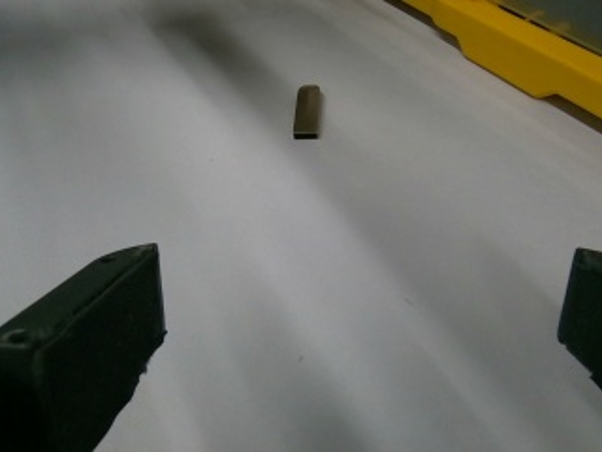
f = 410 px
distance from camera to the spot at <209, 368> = 143 millimeters
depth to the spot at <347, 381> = 135 millimeters
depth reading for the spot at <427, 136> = 193 millimeters
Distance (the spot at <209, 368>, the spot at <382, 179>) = 105 millimeters
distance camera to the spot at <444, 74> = 217 millimeters
